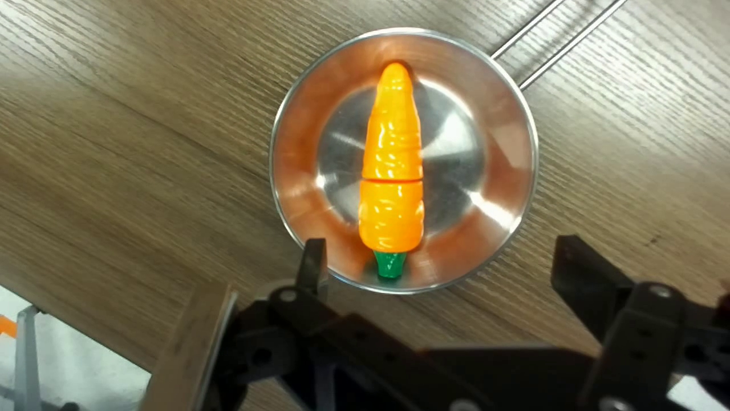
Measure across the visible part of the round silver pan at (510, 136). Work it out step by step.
Actual span ~ 12.1 cm
Edges: (315, 61), (537, 165)
Span in pixels = sqrt((537 - 315)**2 + (165 - 61)**2) = 245 px
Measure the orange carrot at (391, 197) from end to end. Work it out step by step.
Actual span ~ 11.0 cm
Edges: (391, 63), (391, 278)
Span in pixels = 278 - 63 = 215 px
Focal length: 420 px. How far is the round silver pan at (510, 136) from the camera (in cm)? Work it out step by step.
Depth = focal length * actual span / span in pixels = 420 * 12.1 / 245 = 20.7 cm
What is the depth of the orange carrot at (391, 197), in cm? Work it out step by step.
Depth = focal length * actual span / span in pixels = 420 * 11.0 / 215 = 21.5 cm
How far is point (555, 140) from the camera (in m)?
0.227
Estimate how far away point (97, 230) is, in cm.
25.8
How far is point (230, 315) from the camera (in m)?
0.106
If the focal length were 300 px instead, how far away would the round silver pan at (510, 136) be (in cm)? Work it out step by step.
Depth = focal length * actual span / span in pixels = 300 * 12.1 / 245 = 14.8 cm
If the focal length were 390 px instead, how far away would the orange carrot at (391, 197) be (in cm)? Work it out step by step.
Depth = focal length * actual span / span in pixels = 390 * 11.0 / 215 = 20.0 cm
